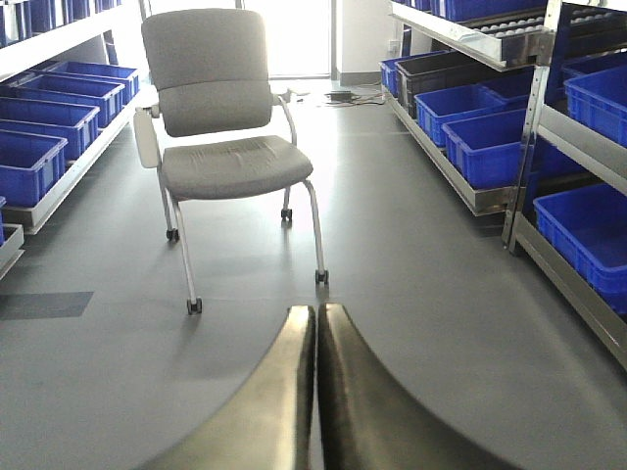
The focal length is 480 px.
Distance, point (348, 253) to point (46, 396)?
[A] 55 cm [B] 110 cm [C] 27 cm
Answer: [B]
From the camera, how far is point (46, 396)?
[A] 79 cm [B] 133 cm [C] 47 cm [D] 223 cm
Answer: [B]
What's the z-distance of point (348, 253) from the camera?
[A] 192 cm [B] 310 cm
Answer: [A]
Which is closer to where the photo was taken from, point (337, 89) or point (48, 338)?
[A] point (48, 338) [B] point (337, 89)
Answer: [A]
